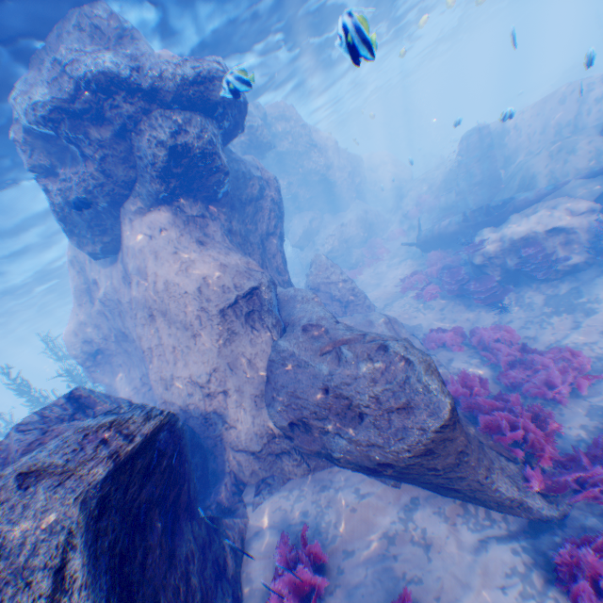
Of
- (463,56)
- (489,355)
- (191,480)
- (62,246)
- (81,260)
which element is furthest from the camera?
(463,56)

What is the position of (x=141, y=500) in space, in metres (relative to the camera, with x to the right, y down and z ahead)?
(-2.02, 2.52, 3.82)

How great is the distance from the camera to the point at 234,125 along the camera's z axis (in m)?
8.99

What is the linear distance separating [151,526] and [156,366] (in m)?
4.53

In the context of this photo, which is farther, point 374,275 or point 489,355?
point 374,275

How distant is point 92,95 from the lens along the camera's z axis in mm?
6793

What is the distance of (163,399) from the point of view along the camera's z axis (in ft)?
25.3

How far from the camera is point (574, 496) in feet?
16.1

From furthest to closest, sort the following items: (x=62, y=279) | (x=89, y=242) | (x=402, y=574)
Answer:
(x=62, y=279) > (x=89, y=242) > (x=402, y=574)

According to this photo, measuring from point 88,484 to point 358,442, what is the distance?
159 inches

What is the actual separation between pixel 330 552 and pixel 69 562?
4049 millimetres

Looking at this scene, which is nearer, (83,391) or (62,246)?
(83,391)

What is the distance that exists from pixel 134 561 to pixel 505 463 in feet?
19.3

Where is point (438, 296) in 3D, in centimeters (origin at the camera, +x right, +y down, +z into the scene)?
(647, -24, 1423)

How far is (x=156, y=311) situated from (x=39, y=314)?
36.3m

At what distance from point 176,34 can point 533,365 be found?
48.8 ft

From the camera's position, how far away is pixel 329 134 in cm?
2559

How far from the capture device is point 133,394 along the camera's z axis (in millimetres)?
11586

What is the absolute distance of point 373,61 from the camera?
3465 mm

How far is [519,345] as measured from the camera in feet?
30.7

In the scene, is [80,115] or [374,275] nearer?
[80,115]

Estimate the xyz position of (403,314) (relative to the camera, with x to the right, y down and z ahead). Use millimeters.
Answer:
(4855, 604, 14320)

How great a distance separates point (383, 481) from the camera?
6.32 meters
